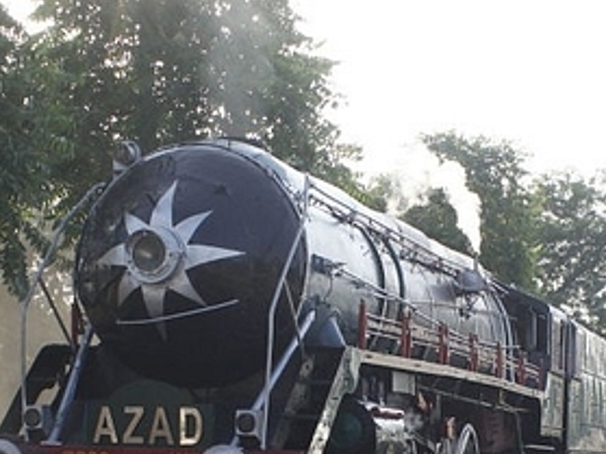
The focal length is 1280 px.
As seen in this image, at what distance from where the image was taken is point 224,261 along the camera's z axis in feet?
35.4

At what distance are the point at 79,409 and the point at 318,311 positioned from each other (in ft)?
7.44

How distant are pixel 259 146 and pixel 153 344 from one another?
2094 millimetres

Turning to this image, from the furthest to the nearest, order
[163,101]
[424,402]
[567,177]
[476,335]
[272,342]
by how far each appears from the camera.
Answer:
[567,177] > [163,101] > [476,335] > [424,402] > [272,342]

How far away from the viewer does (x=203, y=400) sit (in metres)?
11.3

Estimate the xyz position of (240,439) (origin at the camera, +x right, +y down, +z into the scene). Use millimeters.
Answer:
(-500, 1688, 10114)

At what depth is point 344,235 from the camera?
12.5 meters

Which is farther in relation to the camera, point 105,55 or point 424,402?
point 105,55

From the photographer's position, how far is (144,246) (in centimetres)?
1092

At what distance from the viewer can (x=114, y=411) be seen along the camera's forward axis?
10805 millimetres

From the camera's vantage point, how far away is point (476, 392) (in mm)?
15688

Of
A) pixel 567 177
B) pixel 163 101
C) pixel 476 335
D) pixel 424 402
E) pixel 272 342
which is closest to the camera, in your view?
pixel 272 342

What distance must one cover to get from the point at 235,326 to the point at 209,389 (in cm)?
79

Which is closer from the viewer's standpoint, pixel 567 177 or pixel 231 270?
pixel 231 270

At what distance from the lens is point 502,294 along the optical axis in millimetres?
18576

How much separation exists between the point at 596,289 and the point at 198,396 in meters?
57.4

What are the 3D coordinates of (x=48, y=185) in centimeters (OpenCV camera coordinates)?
(-292, -47, 1480)

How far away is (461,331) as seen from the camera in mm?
15562

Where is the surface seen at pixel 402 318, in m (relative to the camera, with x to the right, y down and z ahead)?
(1.04, 0.95, 13.35)

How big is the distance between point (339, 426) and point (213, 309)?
1.56 m

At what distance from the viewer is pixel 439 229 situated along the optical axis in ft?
105

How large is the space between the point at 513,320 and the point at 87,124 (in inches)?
278

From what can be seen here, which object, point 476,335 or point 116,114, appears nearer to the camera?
point 476,335
